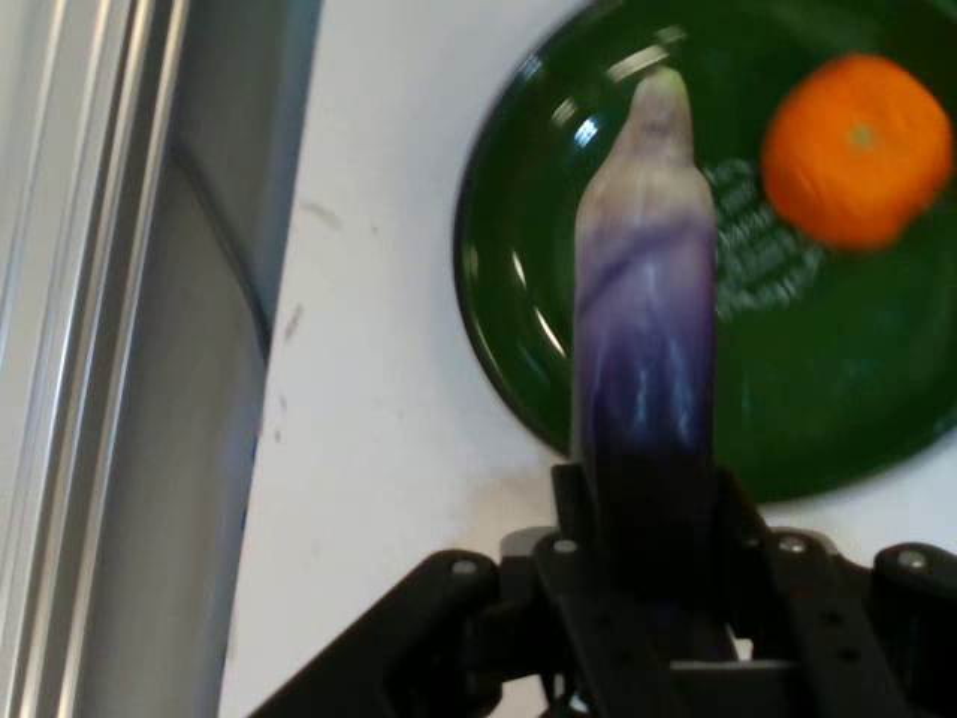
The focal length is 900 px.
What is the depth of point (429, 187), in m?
0.422
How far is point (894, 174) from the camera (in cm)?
31.3
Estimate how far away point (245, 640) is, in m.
0.426
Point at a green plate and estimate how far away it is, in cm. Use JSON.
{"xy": [839, 343], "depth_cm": 35.6}
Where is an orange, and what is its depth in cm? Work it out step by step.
Position in the image: (859, 142)
Edges: (793, 91), (915, 214)
Apparent size = √((915 - 793)² + (214 - 91)²) = 173 px
Actual size ≈ 6.3 cm
Depth = focal length · actual size / apparent size = 900 · 6.3 / 173 = 32.8 cm
